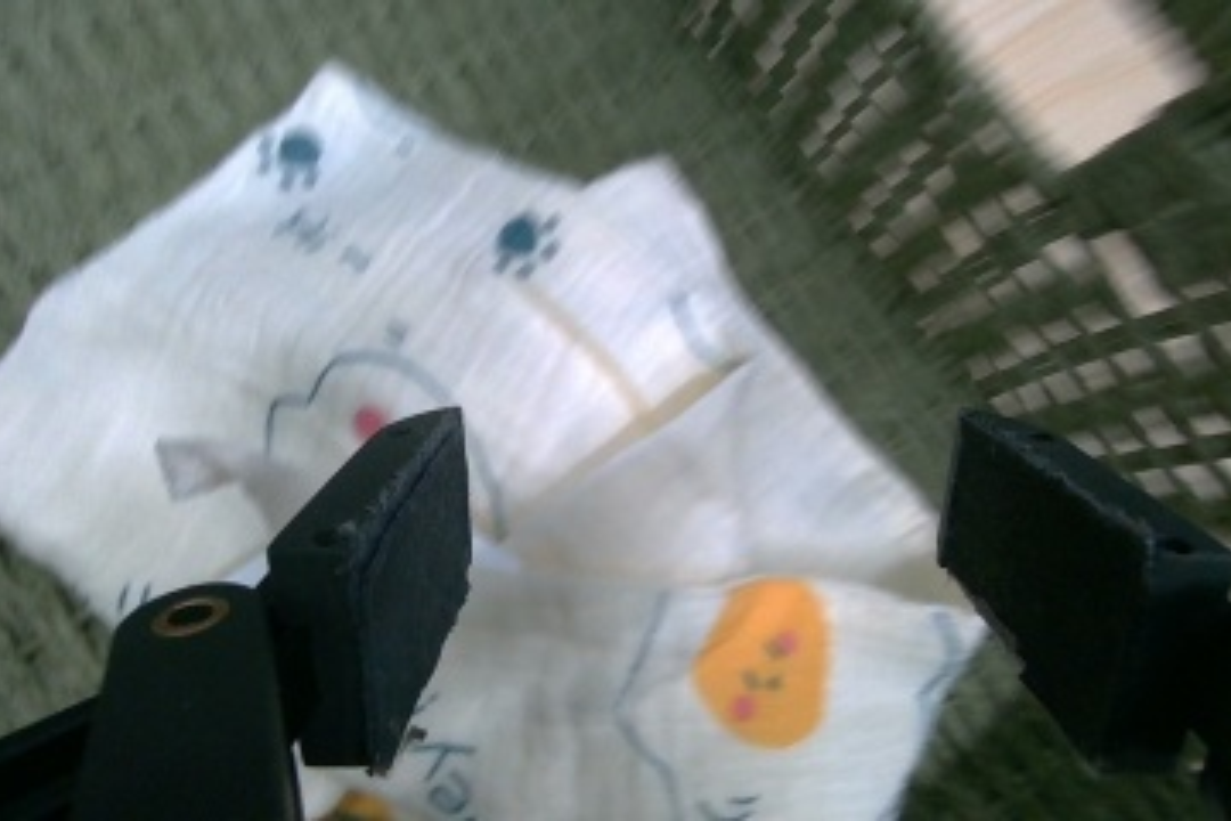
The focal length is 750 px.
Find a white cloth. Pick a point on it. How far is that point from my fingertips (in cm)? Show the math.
Where the fingertips would meet: pixel (706, 460), depth ≈ 11.4 cm
White cloth: pixel (377, 278), depth ≈ 15.9 cm
Ahead = object depth - fingertip depth = 15.9 - 11.4 = 4.5 cm
Right of the fingertips ≈ -6.7 cm
Down from the fingertips ≈ -3.6 cm
Straight-line distance = sqrt(ahead^2 + right^2 + down^2) = sqrt(4.5^2 + (-6.7)^2 + (-3.6)^2) = 8.8 cm
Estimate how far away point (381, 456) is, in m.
0.09
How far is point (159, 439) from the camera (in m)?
0.15
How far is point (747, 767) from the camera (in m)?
0.15
